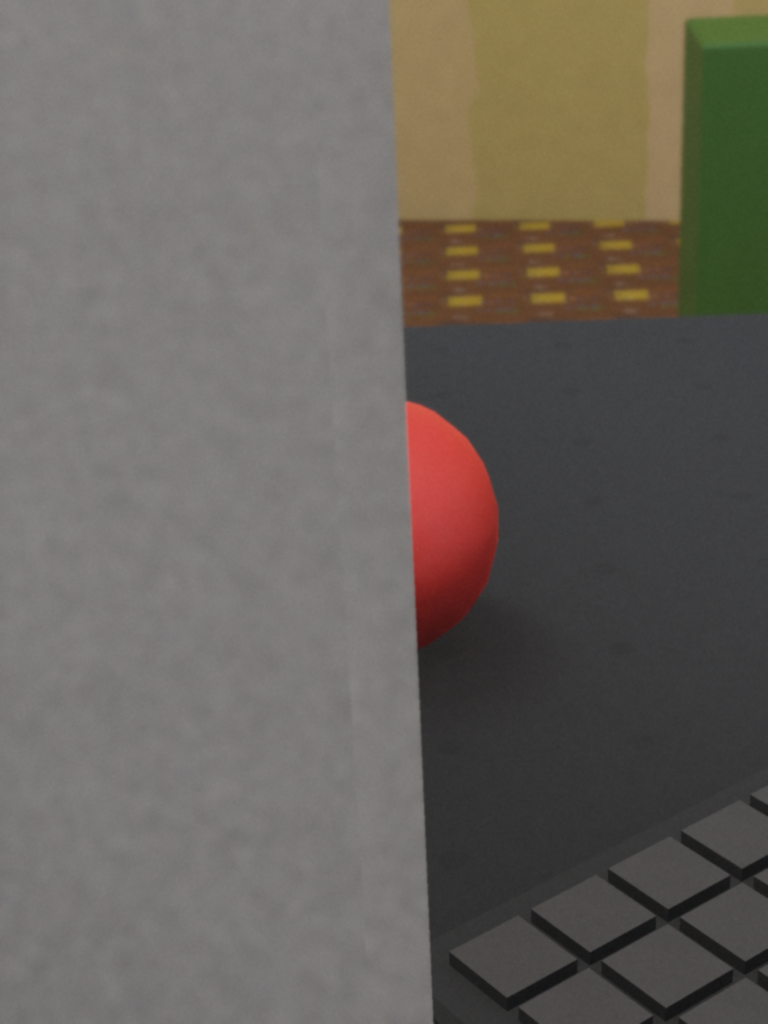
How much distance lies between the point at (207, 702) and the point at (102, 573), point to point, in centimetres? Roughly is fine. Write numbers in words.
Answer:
two centimetres
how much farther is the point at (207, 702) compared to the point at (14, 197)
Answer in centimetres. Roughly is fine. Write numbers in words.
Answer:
three centimetres
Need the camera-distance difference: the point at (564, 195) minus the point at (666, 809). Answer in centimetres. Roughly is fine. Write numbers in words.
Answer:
three hundred thirty-eight centimetres
